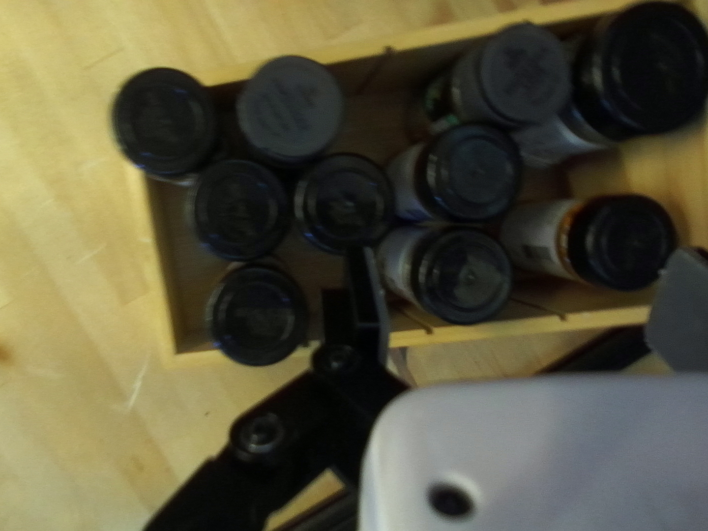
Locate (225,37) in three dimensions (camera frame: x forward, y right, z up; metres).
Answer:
(0.313, -0.080, 0.142)

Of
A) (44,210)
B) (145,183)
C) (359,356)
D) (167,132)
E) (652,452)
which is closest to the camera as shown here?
(652,452)

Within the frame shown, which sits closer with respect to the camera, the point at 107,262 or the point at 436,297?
the point at 436,297

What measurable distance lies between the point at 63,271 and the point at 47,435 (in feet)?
0.348

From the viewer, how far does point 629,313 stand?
0.251m

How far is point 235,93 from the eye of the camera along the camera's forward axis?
0.824 ft

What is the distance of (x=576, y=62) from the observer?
0.232 meters

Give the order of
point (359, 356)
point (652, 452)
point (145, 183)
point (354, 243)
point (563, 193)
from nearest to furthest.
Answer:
point (652, 452) → point (359, 356) → point (354, 243) → point (145, 183) → point (563, 193)

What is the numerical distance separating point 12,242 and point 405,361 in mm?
263

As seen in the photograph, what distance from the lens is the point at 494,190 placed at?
233 millimetres

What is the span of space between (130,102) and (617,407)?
190mm

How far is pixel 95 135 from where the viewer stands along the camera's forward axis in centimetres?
30.3

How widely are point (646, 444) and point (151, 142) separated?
186 millimetres

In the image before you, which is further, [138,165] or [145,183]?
[145,183]

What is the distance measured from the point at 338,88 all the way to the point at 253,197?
5.6cm

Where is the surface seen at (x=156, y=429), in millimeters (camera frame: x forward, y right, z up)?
(327, -129, -107)

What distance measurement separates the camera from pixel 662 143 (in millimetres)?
267

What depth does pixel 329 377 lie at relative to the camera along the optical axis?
0.110 meters

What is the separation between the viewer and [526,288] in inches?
12.24

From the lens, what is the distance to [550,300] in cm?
28.1

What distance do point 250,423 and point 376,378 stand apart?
28mm

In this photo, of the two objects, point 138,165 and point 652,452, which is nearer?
point 652,452

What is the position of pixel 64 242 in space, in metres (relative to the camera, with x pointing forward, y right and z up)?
(0.305, -0.180, 0.014)
